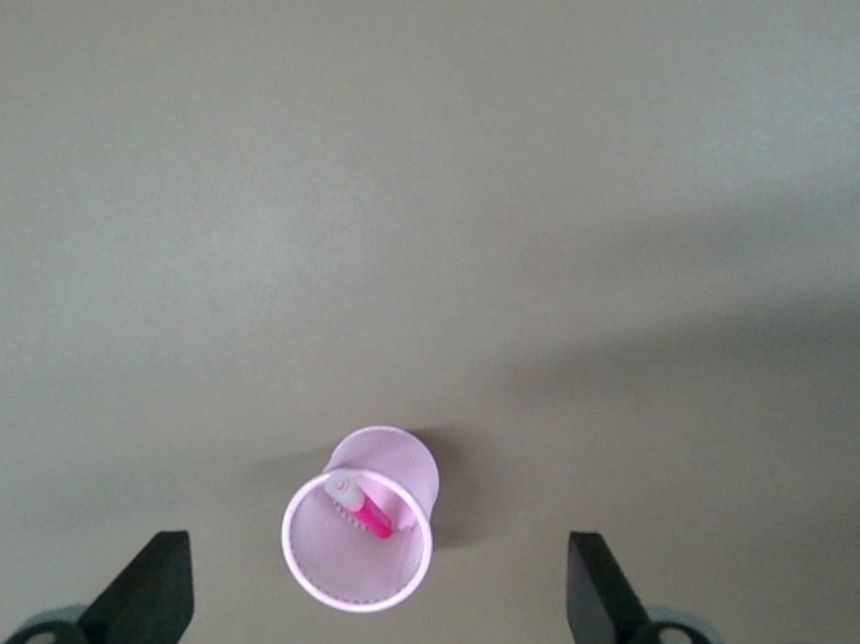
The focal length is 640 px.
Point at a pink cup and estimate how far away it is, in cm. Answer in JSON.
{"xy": [355, 570], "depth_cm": 42.2}
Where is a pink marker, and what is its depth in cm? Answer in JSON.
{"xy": [340, 486], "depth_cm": 36.0}
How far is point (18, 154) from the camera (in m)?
0.464
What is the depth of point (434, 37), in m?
0.422
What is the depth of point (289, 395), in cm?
47.1
